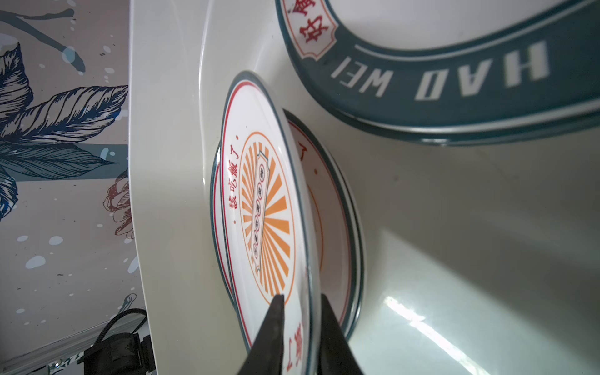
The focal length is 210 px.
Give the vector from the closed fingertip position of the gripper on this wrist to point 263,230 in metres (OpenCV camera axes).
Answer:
(-0.025, -0.019, 0.058)

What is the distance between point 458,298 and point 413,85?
8.6 cm

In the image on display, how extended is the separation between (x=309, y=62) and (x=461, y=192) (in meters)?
0.09

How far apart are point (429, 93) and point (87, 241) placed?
2.617ft

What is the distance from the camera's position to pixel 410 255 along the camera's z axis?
105 mm

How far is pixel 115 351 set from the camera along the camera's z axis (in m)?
0.38

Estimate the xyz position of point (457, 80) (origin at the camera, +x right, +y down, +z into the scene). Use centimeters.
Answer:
(4.9, -3.0, 6.6)

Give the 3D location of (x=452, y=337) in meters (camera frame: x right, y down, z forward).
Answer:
(0.069, 0.065, 0.095)

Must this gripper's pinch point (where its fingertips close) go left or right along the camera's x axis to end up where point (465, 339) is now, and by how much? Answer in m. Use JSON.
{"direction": "right", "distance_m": 0.073}

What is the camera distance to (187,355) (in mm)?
197

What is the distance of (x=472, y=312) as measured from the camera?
3.48 inches

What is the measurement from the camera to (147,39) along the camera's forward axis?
0.475 ft

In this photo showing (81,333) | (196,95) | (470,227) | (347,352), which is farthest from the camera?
(81,333)

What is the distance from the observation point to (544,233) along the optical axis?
0.07m

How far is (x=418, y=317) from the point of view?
4.12 inches

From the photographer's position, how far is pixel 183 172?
237 millimetres

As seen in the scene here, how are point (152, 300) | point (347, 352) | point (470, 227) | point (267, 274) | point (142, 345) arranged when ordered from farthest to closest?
1. point (142, 345)
2. point (152, 300)
3. point (267, 274)
4. point (470, 227)
5. point (347, 352)

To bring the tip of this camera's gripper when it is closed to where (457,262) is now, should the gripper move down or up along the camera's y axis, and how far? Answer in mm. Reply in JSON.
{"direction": "up", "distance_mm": 19}

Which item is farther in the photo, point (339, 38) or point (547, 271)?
point (339, 38)

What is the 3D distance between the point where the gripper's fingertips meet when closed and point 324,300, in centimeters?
1.4

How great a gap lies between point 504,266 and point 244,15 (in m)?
0.20

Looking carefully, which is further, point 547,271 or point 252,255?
point 252,255

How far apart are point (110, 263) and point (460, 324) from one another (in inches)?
32.73

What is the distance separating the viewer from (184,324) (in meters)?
0.21

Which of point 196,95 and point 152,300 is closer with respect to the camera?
point 196,95

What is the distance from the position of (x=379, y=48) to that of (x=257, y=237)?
5.33 inches

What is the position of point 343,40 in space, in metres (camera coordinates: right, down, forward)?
(0.020, -0.062, 0.098)
